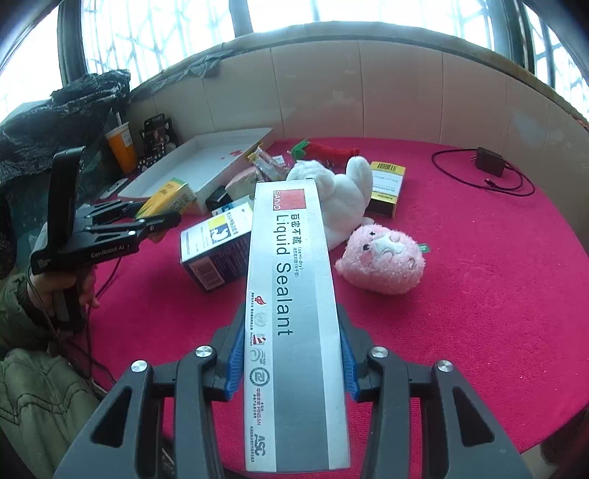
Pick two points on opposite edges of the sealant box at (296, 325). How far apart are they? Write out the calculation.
True size: about 4.0 cm
Edges: (245, 329), (338, 323)
Size in pixels = sqrt((338 - 245)^2 + (329 - 323)^2) = 93 px
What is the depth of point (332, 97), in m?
0.431
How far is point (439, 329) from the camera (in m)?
0.152
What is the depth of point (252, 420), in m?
0.067
